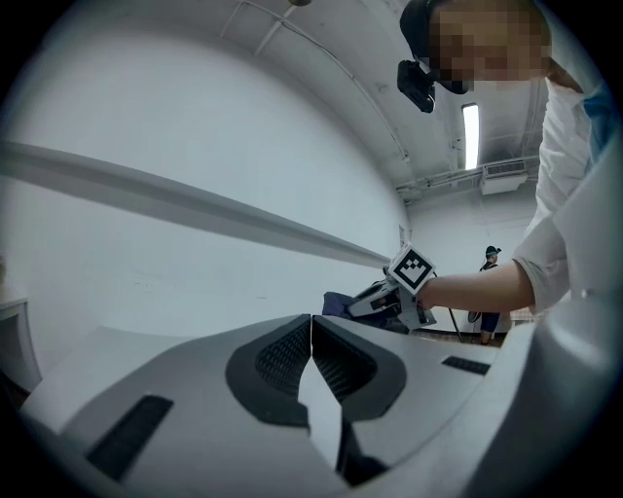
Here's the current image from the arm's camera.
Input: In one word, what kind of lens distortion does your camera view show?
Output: Fisheye
Input: Find the distance between the spot at (341, 302) and the camera.
Output: About 0.307 meters
Input: Find the distance between the point at (246, 246) and the spot at (341, 302).
Output: About 0.702 meters
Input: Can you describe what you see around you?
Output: I see a plain room with white walls, pipes along the ceiling and a bright strip light. A person in a white top leans in from the right, their arm reaching toward a device with a black-and-white square marker, near something dark blue. Another person wearing a cap stands in the background.
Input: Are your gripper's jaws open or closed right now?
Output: They look closed, with their tips meeting.
